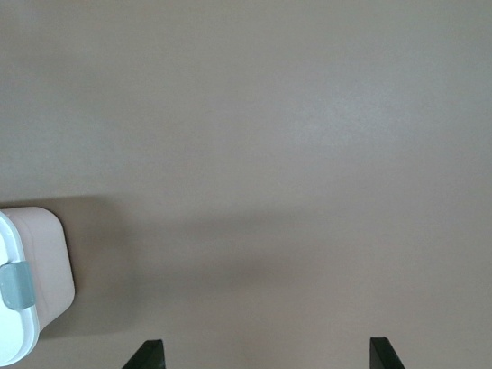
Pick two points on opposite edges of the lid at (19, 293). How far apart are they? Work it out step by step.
Physical size ≈ 17.6 cm
Edges: (19, 236), (19, 359)
Size in pixels = 359 - 236 = 123 px
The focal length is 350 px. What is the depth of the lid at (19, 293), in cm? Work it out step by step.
Distance = focal length · physical size / size in pixels = 350 · 17.6 / 123 = 50.1 cm
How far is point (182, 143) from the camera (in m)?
0.585
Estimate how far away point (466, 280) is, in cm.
61.6
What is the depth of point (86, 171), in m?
0.595
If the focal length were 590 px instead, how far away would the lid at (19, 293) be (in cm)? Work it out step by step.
Distance = focal length · physical size / size in pixels = 590 · 17.6 / 123 = 84.4 cm
